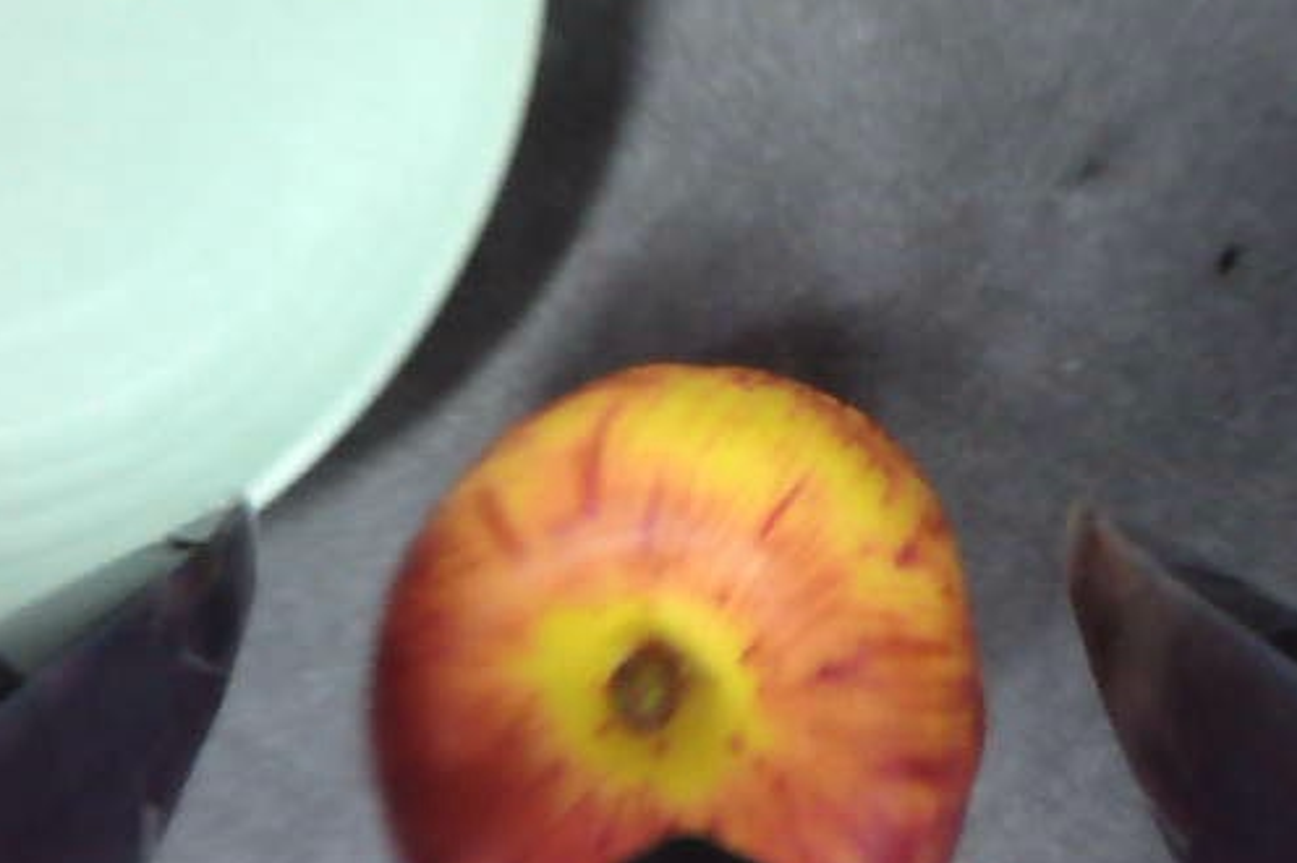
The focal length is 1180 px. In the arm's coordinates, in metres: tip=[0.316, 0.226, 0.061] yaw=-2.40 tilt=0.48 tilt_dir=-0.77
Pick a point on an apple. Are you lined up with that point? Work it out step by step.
Apple: pixel (689, 639)
Spot straight below the gripper: (668, 535)
Offset right in the image ≈ 0.003 m
Offset up in the image ≈ -0.009 m
Image right, in the arm's axes = (cos(yaw), sin(yaw)) = (cos(-2.40), sin(-2.40)) = (-0.737, -0.675)
Image up, in the arm's axes = (-sin(yaw), cos(yaw)) = (0.675, -0.737)
Move = offset right × image right + offset up × image up = 0.003 × (-0.737, -0.675) + (-0.009) × (0.675, -0.737) = (-0.008, 0.005) m
Goal = tip + move = (0.316, 0.226) + (-0.008, 0.005) = (0.308, 0.231) m
Distance to move = √((-0.008)² + 0.005²) = 0.009 m
Lined up (within 0.02 m)? 0.009 < 0.02, so yes
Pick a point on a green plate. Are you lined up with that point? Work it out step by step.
Green plate: pixel (129, 129)
Spot straight below the gripper: (668, 535)
Offset right in the image ≈ -0.087 m
Offset up in the image ≈ 0.059 m
Image right, in the arm's axes = (cos(yaw), sin(yaw)) = (cos(-2.40), sin(-2.40)) = (-0.737, -0.675)
Image up, in the arm's axes = (-sin(yaw), cos(yaw)) = (0.675, -0.737)
Move = offset right × image right + offset up × image up = -0.087 × (-0.737, -0.675) + 0.059 × (0.675, -0.737) = (0.104, 0.015) m
Goal = tip + move = (0.316, 0.226) + (0.104, 0.015) = (0.420, 0.241) m
Distance to move = √(0.104² + 0.015²) = 0.105 m
Lined up (within 0.02 m)? 0.105 ≥ 0.02, so no
